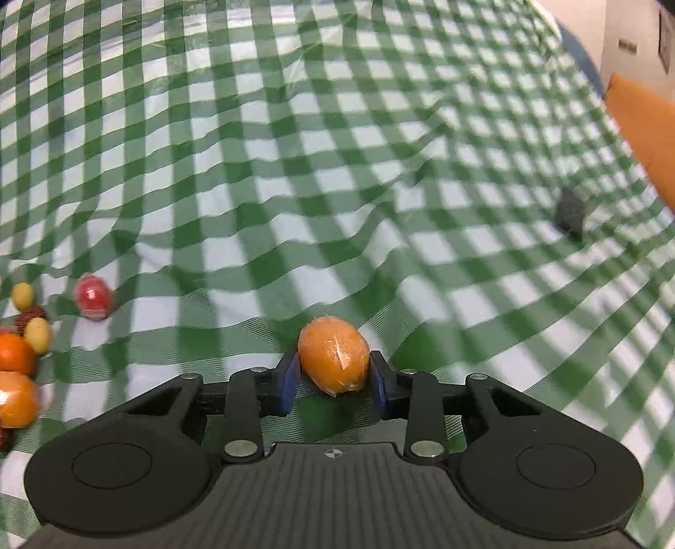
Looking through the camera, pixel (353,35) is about 13.6 in away.
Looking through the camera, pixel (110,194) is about 10.8 in away.
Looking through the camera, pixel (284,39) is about 12.8 in away.
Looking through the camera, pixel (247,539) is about 1.3 in away.
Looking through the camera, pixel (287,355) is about 5.0 in away.
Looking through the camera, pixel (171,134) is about 11.7 in away.
